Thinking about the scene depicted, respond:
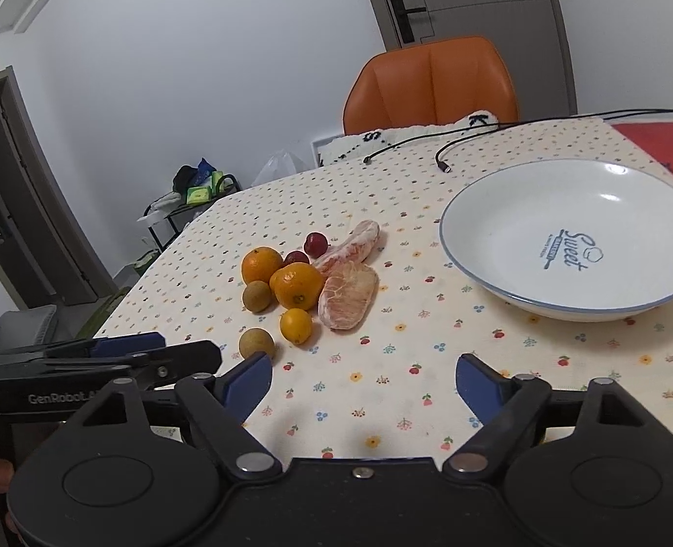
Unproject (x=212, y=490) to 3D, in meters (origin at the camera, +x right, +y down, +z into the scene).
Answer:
(-0.020, 0.034, 0.048)

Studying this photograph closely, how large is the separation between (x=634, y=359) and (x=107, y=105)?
2.629m

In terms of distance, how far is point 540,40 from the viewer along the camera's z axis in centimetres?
125.6

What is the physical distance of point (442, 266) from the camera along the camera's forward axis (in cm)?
28.4

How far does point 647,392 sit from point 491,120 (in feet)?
2.398

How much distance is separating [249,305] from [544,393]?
26.7 centimetres

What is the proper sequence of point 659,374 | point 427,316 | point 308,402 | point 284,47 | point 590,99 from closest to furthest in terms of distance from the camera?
1. point 659,374
2. point 308,402
3. point 427,316
4. point 590,99
5. point 284,47

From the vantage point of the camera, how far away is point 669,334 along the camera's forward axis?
0.487 ft

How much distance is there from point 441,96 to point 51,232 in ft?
9.591

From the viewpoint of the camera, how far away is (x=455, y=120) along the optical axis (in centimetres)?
84.0

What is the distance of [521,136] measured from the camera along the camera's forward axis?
470 millimetres

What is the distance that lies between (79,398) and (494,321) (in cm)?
23.4

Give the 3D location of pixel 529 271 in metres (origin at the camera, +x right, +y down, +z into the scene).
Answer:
(0.138, -0.002, 0.235)

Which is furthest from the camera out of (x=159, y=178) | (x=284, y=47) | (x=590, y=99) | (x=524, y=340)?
(x=159, y=178)

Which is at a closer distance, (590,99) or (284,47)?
(590,99)

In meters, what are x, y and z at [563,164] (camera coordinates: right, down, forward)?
(0.209, -0.102, 0.281)

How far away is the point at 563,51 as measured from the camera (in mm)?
1243

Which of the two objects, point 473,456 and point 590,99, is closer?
point 473,456

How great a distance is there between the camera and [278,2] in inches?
55.08

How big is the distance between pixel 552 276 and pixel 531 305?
71mm

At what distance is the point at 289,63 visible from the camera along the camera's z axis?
1590 millimetres

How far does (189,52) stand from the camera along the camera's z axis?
1.600 meters

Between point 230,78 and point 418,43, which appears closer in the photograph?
point 418,43
